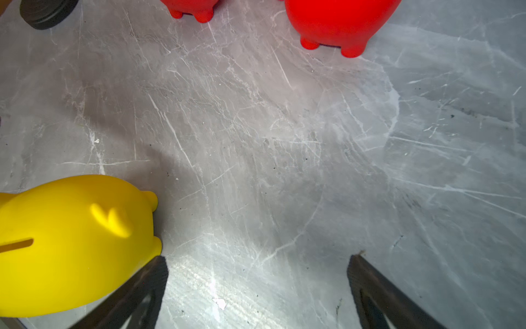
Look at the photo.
Question: Would you say the gripped red piggy bank at pixel <342, 23> is less than 40cm from the gripper's fingertips?
Answer: Yes

